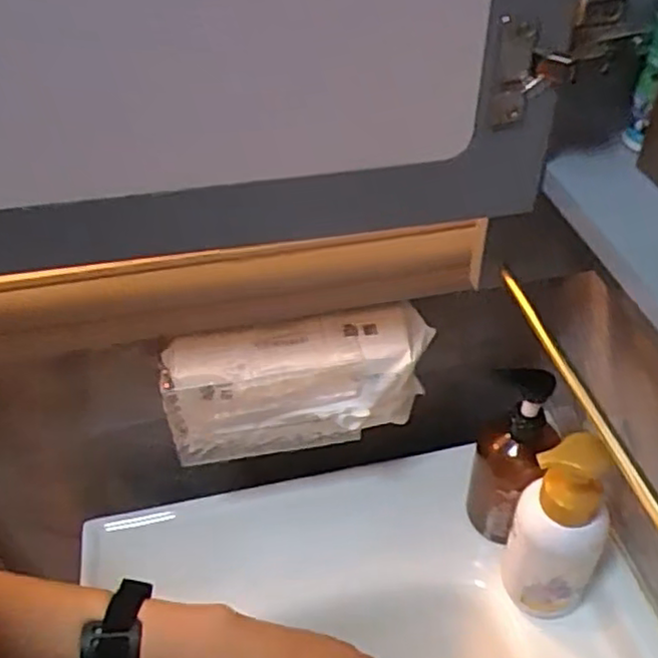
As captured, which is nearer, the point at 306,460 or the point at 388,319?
the point at 388,319

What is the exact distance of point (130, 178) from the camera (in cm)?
39.3

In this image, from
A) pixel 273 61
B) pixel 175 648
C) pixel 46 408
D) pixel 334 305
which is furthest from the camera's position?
pixel 46 408

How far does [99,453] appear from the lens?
739 millimetres

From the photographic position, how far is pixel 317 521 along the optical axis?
2.327 feet

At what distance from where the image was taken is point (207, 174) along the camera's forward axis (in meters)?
0.396

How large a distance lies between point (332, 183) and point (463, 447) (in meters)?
0.432

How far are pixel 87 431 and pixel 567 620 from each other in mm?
509

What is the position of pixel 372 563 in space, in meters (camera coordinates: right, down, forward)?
(0.044, 0.234, 0.678)

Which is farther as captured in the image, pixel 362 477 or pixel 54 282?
pixel 362 477

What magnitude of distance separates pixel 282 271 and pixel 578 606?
407mm

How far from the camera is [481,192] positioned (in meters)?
0.441

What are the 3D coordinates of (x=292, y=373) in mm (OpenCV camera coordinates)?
(-31, 38, 577)

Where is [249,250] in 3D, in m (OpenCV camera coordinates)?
(-0.064, -0.064, 0.548)

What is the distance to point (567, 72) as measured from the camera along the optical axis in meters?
0.393

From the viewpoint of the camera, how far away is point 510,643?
2.086ft

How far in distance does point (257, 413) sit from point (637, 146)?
14.22 inches

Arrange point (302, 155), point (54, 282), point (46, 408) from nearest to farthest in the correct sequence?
1. point (302, 155)
2. point (54, 282)
3. point (46, 408)

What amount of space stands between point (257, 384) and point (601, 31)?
358 millimetres

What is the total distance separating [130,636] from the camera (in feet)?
1.420

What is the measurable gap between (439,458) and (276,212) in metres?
0.417

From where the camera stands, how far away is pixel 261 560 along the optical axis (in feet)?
2.264

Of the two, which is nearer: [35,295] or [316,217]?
[316,217]
